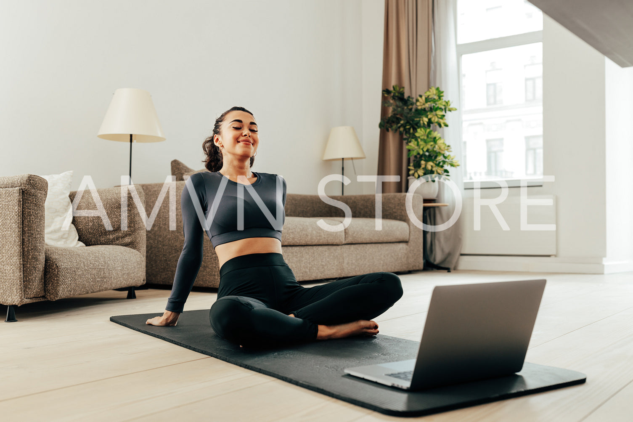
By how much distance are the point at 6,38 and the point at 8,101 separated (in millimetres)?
356

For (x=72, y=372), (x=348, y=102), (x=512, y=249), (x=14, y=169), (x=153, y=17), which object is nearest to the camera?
(x=72, y=372)

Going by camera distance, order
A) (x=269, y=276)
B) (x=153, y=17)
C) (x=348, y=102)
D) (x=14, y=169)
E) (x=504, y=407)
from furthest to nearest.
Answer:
(x=348, y=102) → (x=153, y=17) → (x=14, y=169) → (x=269, y=276) → (x=504, y=407)

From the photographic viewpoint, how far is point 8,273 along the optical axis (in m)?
2.03

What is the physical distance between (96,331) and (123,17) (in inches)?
97.7

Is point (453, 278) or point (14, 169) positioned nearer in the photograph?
point (14, 169)

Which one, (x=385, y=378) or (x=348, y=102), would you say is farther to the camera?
(x=348, y=102)

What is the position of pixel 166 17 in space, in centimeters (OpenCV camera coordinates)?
(-108, -139, 384)

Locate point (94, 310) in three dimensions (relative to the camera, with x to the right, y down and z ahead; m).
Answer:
(-0.99, 0.44, 2.39)

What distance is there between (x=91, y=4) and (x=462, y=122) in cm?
324

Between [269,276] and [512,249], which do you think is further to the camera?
[512,249]

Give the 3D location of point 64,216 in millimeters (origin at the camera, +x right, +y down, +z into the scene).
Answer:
(-1257, 27, 2664)

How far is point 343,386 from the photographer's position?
1.10 metres

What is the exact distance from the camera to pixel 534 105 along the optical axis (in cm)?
466

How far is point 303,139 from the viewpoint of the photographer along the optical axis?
497 cm

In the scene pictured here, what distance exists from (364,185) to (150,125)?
2.75 metres

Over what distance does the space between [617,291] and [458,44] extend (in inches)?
115

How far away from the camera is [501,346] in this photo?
113 cm

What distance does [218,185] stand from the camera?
179cm

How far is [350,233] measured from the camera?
11.9ft

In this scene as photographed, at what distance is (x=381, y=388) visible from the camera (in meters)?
1.08

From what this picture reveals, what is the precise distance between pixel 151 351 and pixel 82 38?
2576mm

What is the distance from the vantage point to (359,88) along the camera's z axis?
18.3 ft
